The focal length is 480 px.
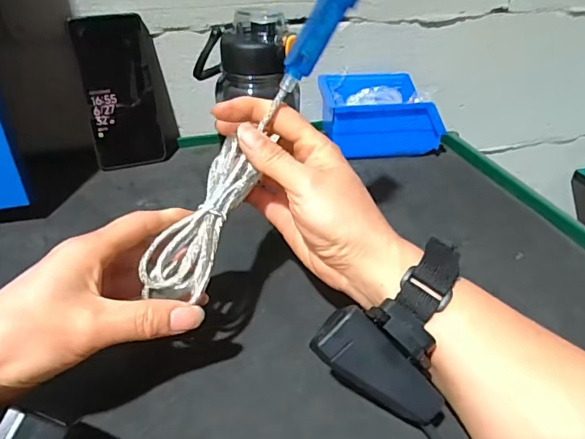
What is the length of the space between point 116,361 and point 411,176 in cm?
35.9

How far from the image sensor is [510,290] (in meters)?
0.39

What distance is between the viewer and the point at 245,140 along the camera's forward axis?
1.005 ft

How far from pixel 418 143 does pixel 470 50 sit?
0.19m

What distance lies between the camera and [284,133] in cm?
32.0

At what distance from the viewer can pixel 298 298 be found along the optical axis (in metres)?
0.37

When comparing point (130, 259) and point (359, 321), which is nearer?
point (359, 321)

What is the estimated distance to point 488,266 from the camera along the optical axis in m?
0.41

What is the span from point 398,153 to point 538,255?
206mm

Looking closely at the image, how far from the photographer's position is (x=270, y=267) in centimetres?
40.7

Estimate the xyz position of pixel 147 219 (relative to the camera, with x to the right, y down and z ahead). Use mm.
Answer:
(-89, 0, 291)

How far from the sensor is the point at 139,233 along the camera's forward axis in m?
0.29

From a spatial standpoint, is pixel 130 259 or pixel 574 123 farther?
pixel 574 123

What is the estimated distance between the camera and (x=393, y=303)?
10.21 inches

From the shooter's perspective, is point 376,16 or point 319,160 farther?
point 376,16

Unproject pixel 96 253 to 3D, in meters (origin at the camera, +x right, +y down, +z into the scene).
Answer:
(-0.108, 0.019, 0.264)

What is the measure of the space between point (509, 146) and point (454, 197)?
337 millimetres

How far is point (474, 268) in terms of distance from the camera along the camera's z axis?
0.41 meters

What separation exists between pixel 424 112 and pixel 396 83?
0.09 meters

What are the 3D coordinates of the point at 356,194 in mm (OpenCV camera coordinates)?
(38, -15, 288)

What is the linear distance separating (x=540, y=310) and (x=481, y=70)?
425mm

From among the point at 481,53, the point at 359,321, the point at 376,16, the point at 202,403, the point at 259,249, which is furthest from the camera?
the point at 481,53

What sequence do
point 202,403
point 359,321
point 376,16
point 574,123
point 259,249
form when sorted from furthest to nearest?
point 574,123, point 376,16, point 259,249, point 202,403, point 359,321
